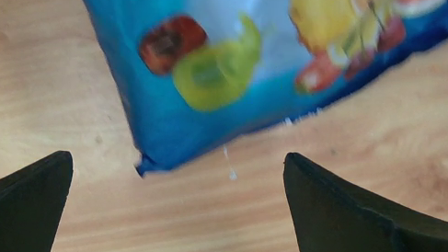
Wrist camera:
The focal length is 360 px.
side-to-side offset of the blue snack packet at x=259, y=19 from fingertips
Answer:
Right 0.033 m.
Measured only along the gripper's pointing direction, how far away from the fingertips is the blue snack packet at x=259, y=19?
Answer:
0.040 m.
